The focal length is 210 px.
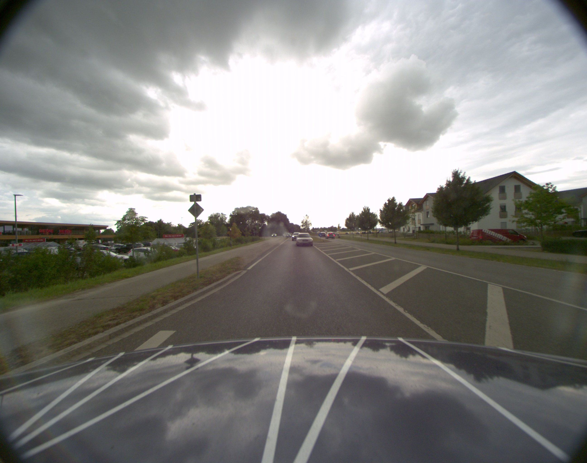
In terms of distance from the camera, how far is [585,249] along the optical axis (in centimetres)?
1382

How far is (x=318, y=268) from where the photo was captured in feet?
30.6

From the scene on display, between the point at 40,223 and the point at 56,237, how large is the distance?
7595 mm

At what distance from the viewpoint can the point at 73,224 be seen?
66.8 metres

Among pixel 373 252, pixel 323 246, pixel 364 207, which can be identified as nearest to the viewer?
pixel 373 252

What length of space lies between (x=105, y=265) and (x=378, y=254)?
1724cm

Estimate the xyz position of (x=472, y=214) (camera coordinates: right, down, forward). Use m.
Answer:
(14.31, -1.52, 16.60)

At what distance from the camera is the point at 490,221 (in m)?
32.2

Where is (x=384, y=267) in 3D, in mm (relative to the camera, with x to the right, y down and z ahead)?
(4048, 1495, 9238)

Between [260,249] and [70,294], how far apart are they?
48.2ft

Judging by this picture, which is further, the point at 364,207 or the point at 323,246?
the point at 364,207

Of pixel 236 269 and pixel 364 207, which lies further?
pixel 364 207

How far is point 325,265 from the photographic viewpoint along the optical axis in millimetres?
9999

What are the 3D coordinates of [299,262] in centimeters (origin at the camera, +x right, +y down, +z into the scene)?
(28, 155, 1098)

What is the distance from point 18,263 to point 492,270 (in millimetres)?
20026

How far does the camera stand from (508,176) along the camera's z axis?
31.6 m

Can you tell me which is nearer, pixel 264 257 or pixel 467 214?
pixel 264 257

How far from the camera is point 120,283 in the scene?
27.1 feet

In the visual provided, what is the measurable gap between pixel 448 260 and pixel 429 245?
17467 mm

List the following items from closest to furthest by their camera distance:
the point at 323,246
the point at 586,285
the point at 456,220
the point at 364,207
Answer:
the point at 586,285, the point at 456,220, the point at 323,246, the point at 364,207

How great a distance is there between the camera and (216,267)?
10.5m

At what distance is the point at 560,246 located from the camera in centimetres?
1516

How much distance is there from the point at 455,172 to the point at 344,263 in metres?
15.4
